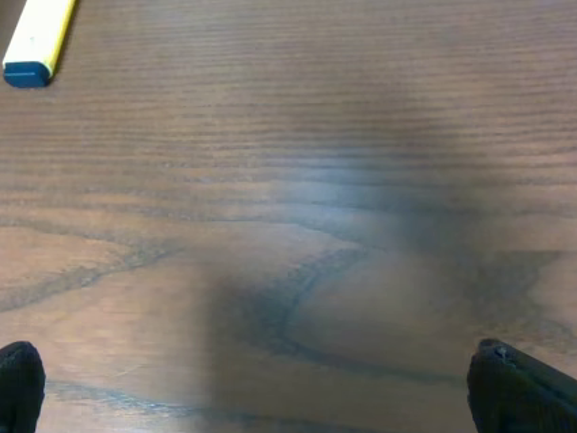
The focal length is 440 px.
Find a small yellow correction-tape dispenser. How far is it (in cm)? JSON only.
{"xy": [40, 33], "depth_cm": 24.2}
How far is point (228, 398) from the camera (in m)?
0.167
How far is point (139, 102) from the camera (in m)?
0.230
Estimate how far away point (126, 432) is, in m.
0.165
